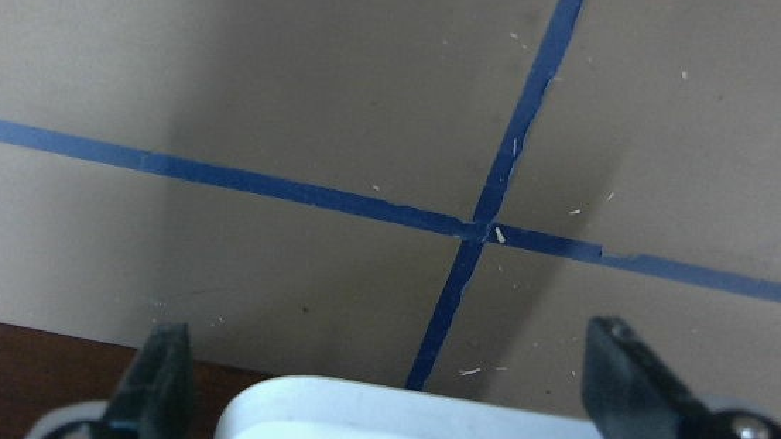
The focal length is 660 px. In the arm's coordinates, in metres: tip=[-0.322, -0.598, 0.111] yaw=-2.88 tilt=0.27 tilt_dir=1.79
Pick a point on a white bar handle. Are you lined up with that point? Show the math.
White bar handle: at (442, 429)
Spot straight below the gripper: (387, 326)
Gap right in the image ≈ 0.010 m
Gap up in the image ≈ 0.002 m
Image right, in the arm's axes = (cos(yaw), sin(yaw)) = (cos(-2.88), sin(-2.88)) = (-0.966, -0.259)
Image up, in the arm's axes = (-sin(yaw), cos(yaw)) = (0.259, -0.966)
Move = gap right × image right + gap up × image up = 0.010 × (-0.966, -0.259) + 0.002 × (0.259, -0.966) = (-0.009, -0.005) m
New position = tip + move = (-0.322, -0.598) + (-0.009, -0.005) = (-0.331, -0.603) m
Distance to move = √((-0.009)² + (-0.005)²) = 0.010 m
Lined up (within 0.02 m)? 0.010 < 0.02, so yes
